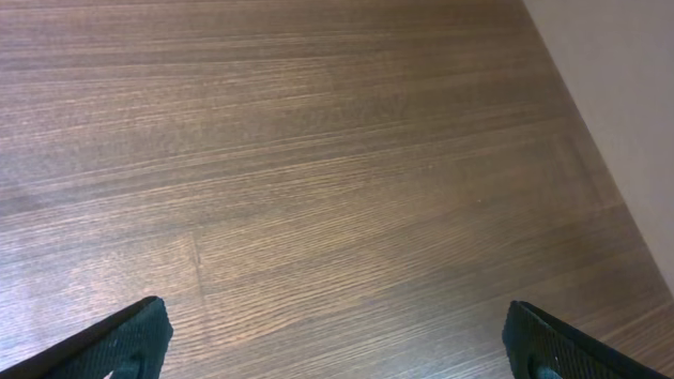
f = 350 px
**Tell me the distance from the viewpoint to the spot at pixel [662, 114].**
Approximately 37.8 cm

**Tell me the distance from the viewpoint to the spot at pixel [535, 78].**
Approximately 44.7 cm

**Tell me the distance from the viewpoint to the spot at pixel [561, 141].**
Approximately 42.5 cm

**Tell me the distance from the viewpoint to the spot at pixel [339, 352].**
Approximately 29.8 cm

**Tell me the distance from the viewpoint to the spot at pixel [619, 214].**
Approximately 41.5 cm

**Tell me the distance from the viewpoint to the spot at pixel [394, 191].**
Approximately 35.3 cm

